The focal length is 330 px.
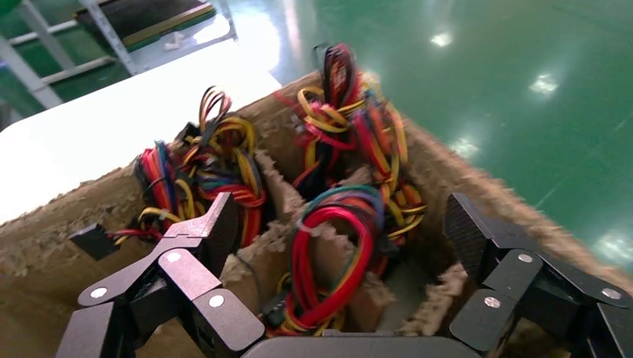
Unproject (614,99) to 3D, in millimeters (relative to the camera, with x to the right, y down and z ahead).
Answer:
(1364, -383, 1487)

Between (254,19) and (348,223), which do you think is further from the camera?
(254,19)

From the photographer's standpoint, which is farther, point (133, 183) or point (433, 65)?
point (433, 65)

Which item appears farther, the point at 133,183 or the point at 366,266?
the point at 133,183

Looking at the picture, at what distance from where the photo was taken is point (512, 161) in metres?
1.364

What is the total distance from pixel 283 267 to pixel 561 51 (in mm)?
2163

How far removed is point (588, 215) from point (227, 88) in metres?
1.319

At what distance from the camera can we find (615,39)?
1743 millimetres

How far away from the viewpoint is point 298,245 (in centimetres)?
20.3

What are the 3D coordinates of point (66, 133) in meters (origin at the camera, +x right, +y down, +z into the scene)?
(-0.539, -0.104, 0.689)

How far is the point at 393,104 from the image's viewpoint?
1671 mm

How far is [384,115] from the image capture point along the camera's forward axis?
20.9 centimetres

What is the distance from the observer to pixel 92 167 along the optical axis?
0.626 m

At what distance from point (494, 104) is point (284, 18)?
1.580 metres

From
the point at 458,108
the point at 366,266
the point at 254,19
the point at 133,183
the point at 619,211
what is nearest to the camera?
the point at 366,266

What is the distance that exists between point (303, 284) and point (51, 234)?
0.170 meters

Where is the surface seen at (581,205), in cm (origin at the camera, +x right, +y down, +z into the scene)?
(98.1, 8.6, 120.5)

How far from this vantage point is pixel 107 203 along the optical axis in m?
0.223

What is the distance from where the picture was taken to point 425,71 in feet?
5.855

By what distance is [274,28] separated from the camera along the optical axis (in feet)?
7.482

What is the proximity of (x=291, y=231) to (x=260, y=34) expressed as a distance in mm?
2344

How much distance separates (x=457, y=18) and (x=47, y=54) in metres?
2.718

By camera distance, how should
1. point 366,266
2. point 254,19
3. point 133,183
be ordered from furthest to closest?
point 254,19, point 133,183, point 366,266
